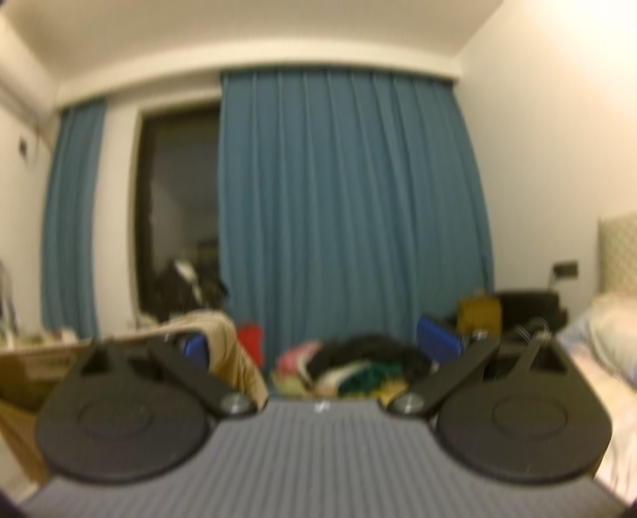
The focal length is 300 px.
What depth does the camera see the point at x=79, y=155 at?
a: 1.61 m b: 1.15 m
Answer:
a
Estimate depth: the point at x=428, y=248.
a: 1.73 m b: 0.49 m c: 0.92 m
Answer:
a
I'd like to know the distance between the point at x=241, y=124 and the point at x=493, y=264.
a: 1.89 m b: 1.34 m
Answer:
a
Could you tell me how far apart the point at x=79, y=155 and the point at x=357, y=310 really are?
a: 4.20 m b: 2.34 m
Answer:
b
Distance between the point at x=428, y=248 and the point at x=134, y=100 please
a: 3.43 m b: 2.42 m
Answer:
b
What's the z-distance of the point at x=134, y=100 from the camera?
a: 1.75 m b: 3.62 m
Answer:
a
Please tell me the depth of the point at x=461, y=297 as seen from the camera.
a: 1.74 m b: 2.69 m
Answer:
a
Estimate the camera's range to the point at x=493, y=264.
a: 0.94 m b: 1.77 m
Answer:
b
